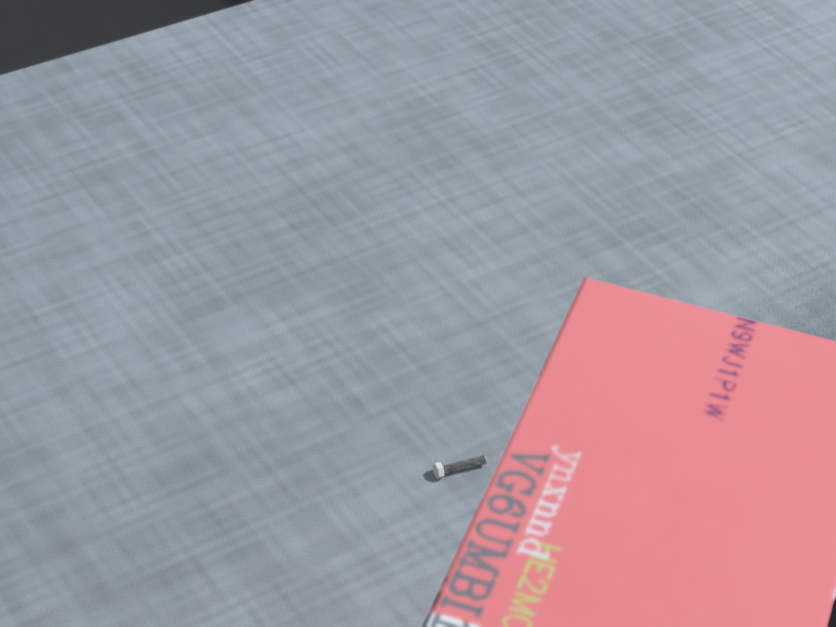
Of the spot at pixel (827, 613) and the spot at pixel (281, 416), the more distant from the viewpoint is the spot at pixel (281, 416).
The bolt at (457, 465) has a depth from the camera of 64.0 centimetres.
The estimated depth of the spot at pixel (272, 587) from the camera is 60.1 centimetres.
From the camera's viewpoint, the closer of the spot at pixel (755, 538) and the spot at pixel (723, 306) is the spot at pixel (755, 538).
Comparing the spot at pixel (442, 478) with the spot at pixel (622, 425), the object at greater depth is the spot at pixel (442, 478).
